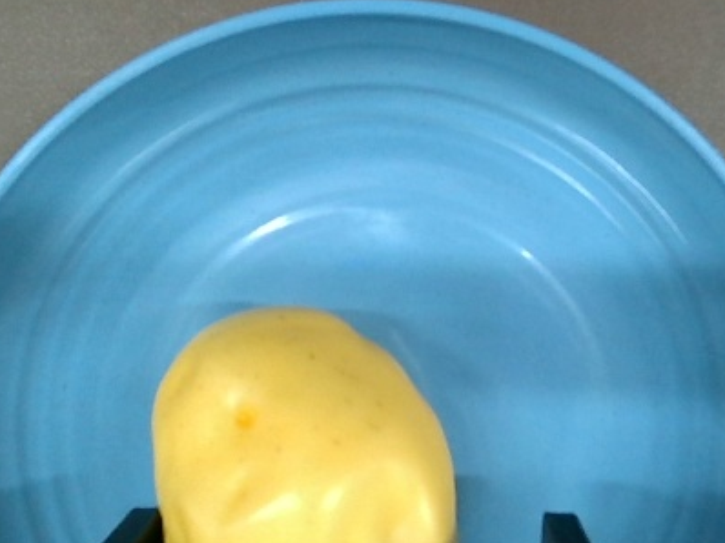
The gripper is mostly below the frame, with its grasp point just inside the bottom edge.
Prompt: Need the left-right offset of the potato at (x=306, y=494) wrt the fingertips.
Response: left by 0.007 meters

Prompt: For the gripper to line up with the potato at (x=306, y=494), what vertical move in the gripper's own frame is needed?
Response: up by 0.026 meters

